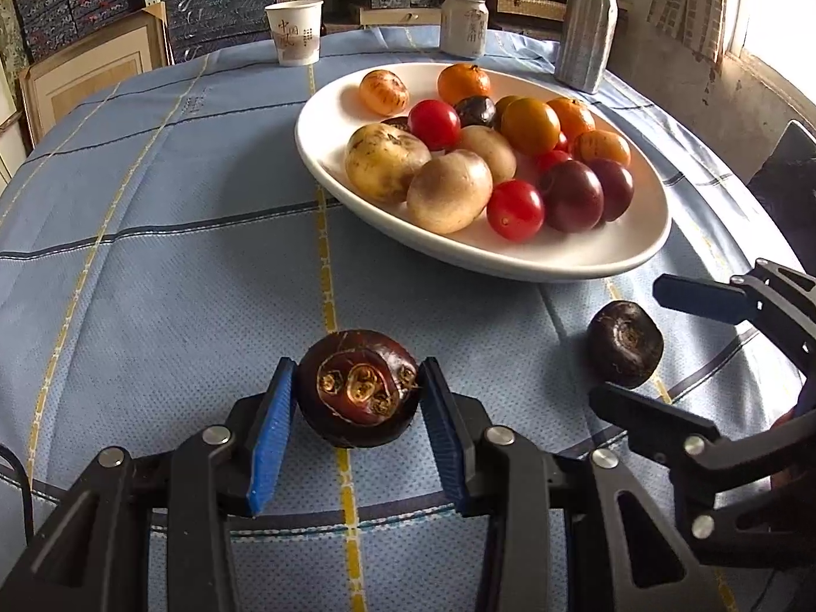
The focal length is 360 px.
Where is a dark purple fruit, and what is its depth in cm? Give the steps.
Position in the image: (357, 391)
Opposite edges: (297, 388), (416, 388)
Size in the image = 416 − 297 = 119 px
Physical size ≈ 3.7 cm
Depth = focal length × physical size ÷ size in the image = 360 × 3.7 ÷ 119 = 11.2 cm
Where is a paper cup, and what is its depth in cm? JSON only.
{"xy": [295, 21], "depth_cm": 34.2}
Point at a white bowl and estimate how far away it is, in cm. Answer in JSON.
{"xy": [620, 246], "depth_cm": 16.5}
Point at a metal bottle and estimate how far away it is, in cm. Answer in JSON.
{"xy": [591, 16], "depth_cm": 29.1}
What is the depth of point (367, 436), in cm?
10.2
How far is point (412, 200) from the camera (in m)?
0.16
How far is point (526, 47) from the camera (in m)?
0.47
